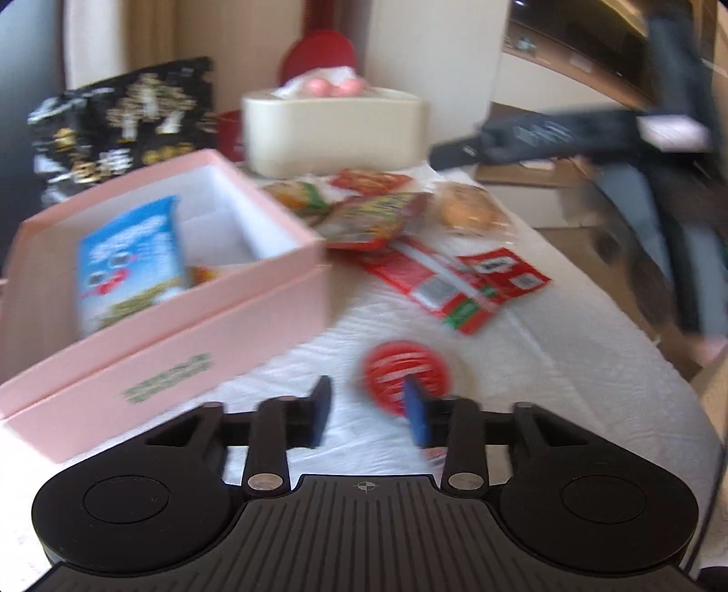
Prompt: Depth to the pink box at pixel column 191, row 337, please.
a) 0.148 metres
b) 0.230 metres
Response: a) 0.148 metres

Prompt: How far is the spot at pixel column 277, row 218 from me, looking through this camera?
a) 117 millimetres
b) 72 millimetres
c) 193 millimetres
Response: c) 193 millimetres

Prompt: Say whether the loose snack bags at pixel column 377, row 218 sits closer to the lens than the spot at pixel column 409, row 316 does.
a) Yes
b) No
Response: b) No

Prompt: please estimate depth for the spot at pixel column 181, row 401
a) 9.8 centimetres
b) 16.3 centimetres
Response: b) 16.3 centimetres

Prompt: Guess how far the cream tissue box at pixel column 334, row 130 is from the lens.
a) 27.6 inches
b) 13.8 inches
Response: b) 13.8 inches

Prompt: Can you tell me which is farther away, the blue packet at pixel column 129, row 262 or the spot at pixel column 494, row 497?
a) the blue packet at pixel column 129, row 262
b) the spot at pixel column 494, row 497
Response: a) the blue packet at pixel column 129, row 262

